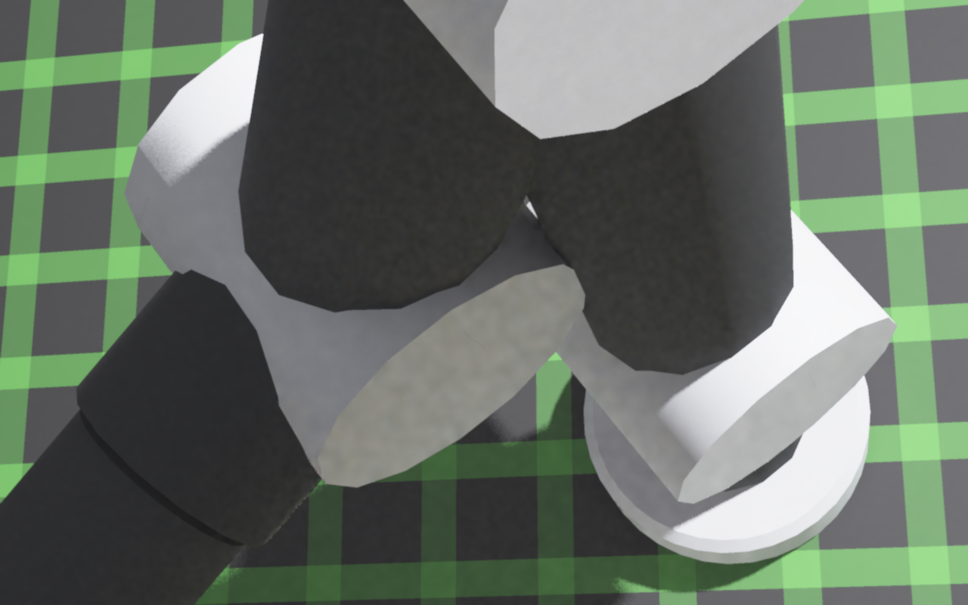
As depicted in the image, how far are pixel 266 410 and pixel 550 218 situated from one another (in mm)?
83

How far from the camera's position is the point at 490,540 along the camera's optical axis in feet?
2.176

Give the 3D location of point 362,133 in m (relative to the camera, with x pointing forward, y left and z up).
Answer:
(0.302, 0.021, 0.030)

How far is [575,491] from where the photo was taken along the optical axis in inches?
26.07

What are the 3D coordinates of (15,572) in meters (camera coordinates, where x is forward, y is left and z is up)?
(0.404, 0.110, -0.063)

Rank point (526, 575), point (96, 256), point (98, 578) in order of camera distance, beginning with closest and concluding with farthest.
point (98, 578)
point (526, 575)
point (96, 256)

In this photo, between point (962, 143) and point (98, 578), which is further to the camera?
point (962, 143)

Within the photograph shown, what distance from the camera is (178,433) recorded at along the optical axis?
1.300 feet

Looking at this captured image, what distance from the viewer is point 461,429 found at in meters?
0.441

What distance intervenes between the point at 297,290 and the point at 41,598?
0.097 metres

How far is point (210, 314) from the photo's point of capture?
1.308 ft

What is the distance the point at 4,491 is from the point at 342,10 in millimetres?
489

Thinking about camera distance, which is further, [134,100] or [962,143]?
[134,100]

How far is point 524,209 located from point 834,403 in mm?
151

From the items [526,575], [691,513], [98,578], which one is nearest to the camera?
[98,578]

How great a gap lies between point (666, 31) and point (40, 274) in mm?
543

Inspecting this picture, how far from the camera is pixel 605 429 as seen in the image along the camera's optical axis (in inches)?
24.84

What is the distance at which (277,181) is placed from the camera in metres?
0.345

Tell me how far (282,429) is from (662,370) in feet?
0.368

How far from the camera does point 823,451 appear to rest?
61.3 centimetres

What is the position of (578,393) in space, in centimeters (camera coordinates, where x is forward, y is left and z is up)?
(67.3, -3.7, -3.6)

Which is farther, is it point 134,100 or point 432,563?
point 134,100

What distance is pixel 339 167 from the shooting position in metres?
0.318
